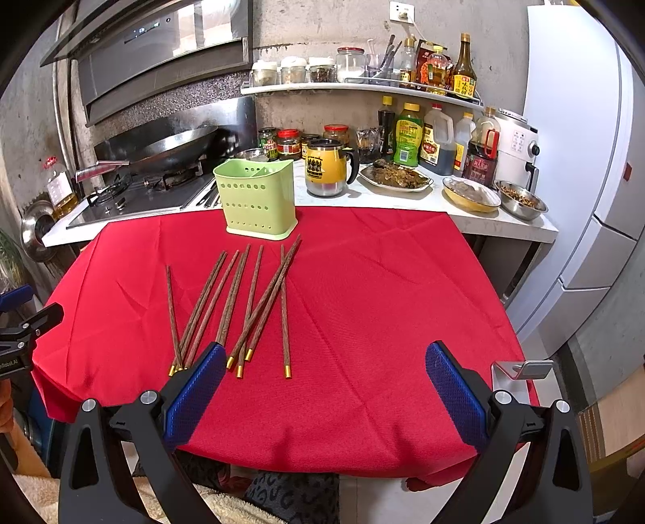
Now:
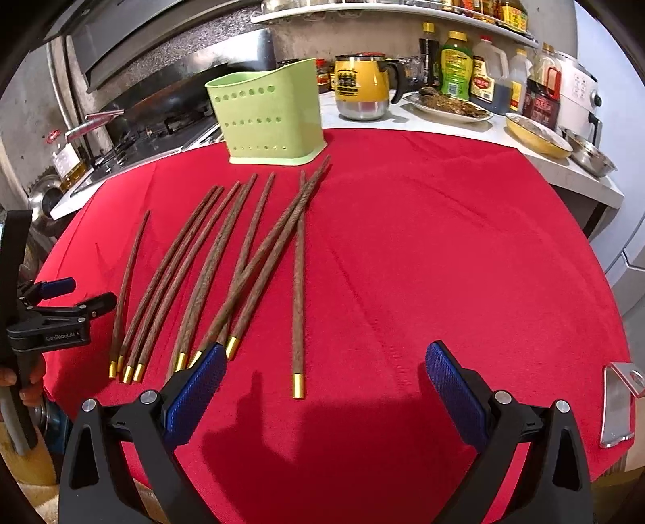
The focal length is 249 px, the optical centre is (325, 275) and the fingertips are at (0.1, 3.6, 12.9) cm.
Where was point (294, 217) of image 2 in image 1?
[279, 281]
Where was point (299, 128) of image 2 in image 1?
[280, 215]
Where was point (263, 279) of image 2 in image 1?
[263, 322]
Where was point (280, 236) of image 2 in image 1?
[271, 293]
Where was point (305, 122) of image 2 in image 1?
[284, 210]
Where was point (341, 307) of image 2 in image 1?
[314, 344]
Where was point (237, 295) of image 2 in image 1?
[248, 331]
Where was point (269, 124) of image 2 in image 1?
[260, 210]
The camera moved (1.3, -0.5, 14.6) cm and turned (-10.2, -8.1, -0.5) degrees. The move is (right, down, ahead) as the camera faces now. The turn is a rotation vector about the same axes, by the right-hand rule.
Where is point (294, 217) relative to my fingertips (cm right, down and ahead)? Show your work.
In image 1: (279, 281)
Lens distortion: small
Without the rotation = (279, 281) rotated by (10.2, 8.1, 0.5) degrees = (315, 236)
Shift in x = 315 - 294 = 21 px
Pixels from centre = 315 - 325 = -10 px
Depth = (focal length * move right - pixels from centre * move ahead) / shift = (249 * 1.3 - (-10) * 14.6) / 21 = (323.7 - (-146)) / 21 = 469.7 / 21 = 22.4 cm
Right of the camera = (x - centre x) * depth / focal length = (294 - 325) * 22.4 / 249 = -2.8 cm
Down from the camera = (y - centre y) * depth / focal length = (217 - 275) * 22.4 / 249 = -5.2 cm
From the fingertips = (right, down, depth) - fingertips = (-2.8, -5.2, 22.4) - (0.1, 3.6, 12.9) = (-2.9, -8.8, 9.5) cm
If I closed now, would that point be between the fingertips? no
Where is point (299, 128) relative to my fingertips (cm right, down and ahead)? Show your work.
In image 1: (280, 215)
Lens distortion: too large to triangulate
Depth by eye ~ 26.4 cm
Right of the camera ~ -3.1 cm
Down from the camera ~ -17.9 cm
From the fingertips = (right, down, depth) - fingertips = (-3.1, -17.9, 26.4) - (0.1, 3.6, 12.9) = (-3.2, -21.5, 13.5) cm
If I closed now, would that point be between the fingertips? no
